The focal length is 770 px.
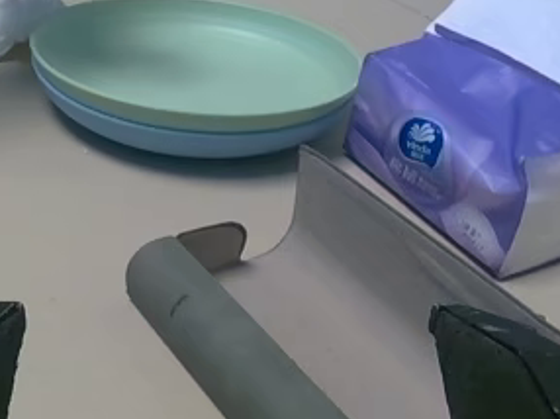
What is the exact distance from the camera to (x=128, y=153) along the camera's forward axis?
396mm

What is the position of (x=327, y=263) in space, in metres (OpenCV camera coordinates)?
(0.019, 0.022, 0.322)

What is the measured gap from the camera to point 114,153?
394mm

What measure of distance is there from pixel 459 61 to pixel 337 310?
151 millimetres

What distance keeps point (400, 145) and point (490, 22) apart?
7.9cm

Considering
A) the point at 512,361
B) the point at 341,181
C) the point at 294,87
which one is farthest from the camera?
the point at 294,87

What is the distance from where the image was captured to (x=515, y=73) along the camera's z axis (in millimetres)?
379

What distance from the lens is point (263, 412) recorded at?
24.6 centimetres

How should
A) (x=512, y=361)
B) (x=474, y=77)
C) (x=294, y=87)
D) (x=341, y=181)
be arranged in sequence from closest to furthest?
(x=512, y=361) → (x=341, y=181) → (x=474, y=77) → (x=294, y=87)

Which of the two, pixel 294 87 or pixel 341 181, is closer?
pixel 341 181

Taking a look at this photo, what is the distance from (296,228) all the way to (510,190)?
0.088 meters

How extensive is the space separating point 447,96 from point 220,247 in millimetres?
134

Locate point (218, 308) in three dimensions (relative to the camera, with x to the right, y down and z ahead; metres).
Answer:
(-0.022, 0.035, 0.271)

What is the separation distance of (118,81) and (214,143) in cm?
9.6

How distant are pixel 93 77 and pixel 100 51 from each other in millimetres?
34

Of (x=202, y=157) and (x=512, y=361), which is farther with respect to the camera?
(x=202, y=157)

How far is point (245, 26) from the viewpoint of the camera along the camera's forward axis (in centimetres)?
51.7

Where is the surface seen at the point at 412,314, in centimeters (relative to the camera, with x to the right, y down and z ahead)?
(4.8, 3.9, 29.3)

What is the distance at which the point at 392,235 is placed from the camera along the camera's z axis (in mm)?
293

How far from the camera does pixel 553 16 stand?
38.9 centimetres

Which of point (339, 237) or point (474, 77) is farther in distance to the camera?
point (474, 77)

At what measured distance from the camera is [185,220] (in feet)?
1.166

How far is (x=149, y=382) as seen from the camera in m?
0.267
